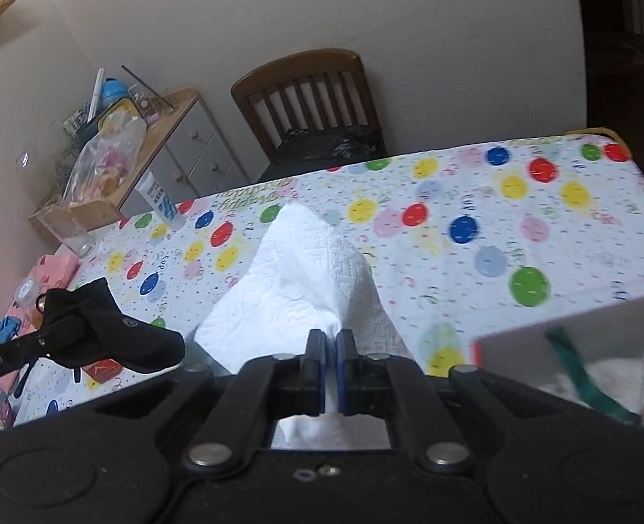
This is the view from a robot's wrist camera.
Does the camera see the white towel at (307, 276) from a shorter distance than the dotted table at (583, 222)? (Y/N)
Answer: Y
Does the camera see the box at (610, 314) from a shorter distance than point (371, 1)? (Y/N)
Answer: Y
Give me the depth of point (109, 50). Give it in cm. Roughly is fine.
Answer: About 114 cm from the camera.
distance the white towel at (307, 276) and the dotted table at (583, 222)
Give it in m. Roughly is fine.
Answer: That's roughly 0.41 m.
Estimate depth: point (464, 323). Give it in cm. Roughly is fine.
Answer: It's about 39 cm away.
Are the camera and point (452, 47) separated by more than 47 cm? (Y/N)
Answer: Y
